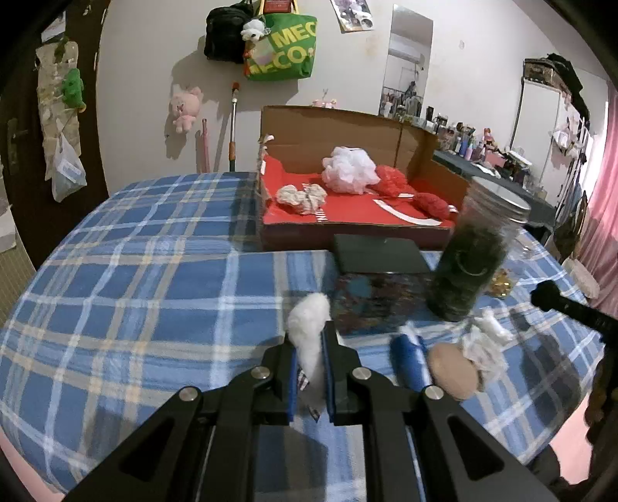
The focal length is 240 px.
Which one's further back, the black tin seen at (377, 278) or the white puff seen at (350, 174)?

the white puff

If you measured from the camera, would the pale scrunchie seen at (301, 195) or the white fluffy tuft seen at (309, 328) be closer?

the white fluffy tuft

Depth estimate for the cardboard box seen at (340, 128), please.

39.3 centimeters

